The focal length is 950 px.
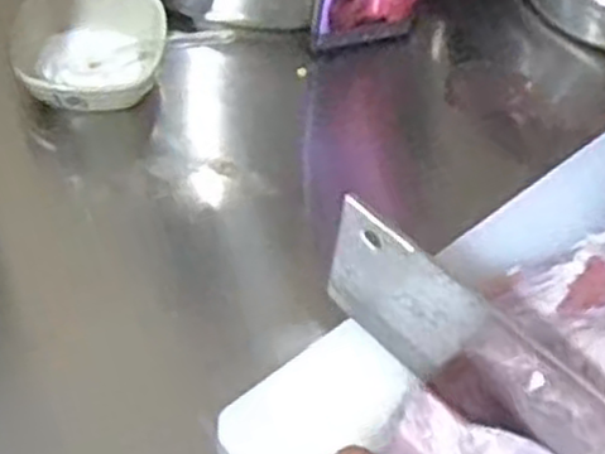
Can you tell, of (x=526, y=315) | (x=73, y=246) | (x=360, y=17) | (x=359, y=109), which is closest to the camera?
(x=526, y=315)

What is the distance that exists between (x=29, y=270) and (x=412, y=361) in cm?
42.9

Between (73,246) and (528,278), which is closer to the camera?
(528,278)

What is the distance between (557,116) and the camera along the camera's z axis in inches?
30.37

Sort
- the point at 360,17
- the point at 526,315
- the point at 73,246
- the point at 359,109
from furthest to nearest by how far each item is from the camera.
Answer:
the point at 73,246
the point at 359,109
the point at 360,17
the point at 526,315

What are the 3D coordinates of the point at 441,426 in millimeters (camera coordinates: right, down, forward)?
(65, 95, 462)

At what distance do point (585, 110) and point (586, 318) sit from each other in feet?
0.986

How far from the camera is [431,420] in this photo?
46.3cm

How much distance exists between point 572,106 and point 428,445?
0.392 meters

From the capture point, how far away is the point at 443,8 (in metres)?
0.805

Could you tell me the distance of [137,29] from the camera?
2.083ft

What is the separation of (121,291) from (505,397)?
0.462 m

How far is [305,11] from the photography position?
26.15 inches

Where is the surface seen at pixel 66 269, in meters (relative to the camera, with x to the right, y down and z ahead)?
(-0.209, 0.038, 0.830)

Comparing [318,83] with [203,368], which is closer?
[318,83]

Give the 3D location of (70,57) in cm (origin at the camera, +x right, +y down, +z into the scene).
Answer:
(-15.6, -11.5, 63.0)

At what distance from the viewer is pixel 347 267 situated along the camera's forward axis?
19.57 inches

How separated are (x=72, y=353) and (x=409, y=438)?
1.538ft

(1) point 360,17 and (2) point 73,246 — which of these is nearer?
(1) point 360,17

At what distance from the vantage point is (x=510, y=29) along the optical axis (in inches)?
30.95

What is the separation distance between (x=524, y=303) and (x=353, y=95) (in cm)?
24.6

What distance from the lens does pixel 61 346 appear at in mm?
841

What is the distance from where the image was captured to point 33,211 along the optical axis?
807mm
